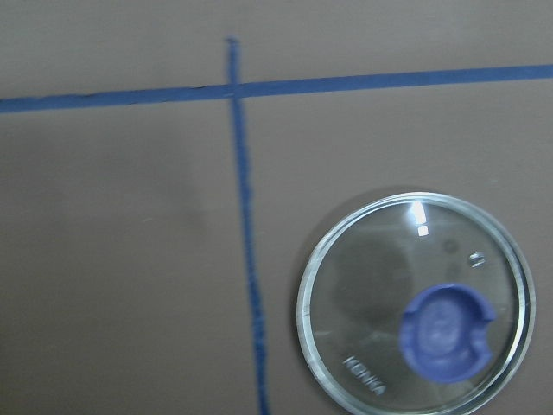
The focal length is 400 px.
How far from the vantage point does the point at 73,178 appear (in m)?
0.28

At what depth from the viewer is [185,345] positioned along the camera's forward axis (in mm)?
292

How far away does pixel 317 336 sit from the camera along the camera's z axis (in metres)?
0.29

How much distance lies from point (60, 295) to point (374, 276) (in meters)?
0.23

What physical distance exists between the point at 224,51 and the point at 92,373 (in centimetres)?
24.8

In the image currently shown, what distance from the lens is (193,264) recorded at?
28.9 centimetres

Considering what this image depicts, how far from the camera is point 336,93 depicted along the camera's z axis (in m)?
0.29

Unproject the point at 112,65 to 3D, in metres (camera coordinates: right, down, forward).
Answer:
(-0.114, -0.100, 0.278)

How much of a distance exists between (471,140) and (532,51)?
3.14 inches

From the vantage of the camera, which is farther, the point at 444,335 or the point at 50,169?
the point at 50,169

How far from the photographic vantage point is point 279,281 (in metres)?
0.29

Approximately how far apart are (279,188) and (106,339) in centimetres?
16.5

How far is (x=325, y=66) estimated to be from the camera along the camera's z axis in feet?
0.94

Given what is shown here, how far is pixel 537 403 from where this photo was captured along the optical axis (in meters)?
0.31

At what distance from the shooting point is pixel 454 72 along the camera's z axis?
0.29 m

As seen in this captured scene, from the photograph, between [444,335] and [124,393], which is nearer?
[444,335]

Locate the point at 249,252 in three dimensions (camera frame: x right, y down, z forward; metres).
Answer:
(-0.020, 0.030, 0.290)

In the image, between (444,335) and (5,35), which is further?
(5,35)

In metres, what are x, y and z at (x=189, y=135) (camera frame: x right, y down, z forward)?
(-0.061, -0.053, 0.283)

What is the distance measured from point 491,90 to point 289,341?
0.774 feet

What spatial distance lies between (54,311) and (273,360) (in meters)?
0.16
